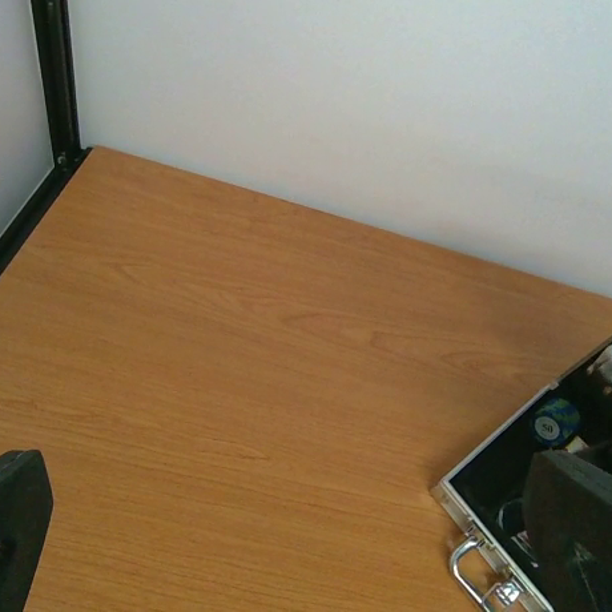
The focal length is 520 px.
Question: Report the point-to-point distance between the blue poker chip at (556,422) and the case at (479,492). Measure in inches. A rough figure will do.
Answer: 5 inches

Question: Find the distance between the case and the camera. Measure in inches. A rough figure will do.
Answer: 20 inches

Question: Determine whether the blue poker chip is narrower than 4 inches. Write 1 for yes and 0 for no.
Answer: 1

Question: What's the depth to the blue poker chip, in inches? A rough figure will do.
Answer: 22 inches

